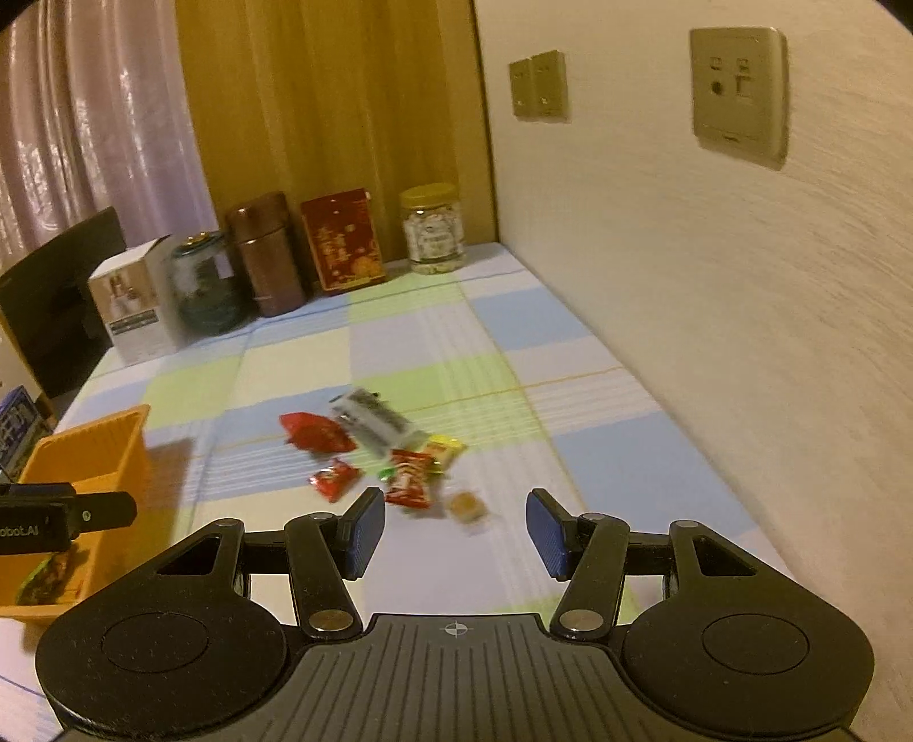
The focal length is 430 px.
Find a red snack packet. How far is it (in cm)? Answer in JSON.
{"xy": [318, 434], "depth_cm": 37.5}
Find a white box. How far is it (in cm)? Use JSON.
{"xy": [131, 287], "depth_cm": 53.3}
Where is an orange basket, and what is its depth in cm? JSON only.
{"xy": [102, 454], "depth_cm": 38.6}
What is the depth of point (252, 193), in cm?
62.3
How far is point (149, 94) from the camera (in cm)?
96.2
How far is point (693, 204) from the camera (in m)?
0.264
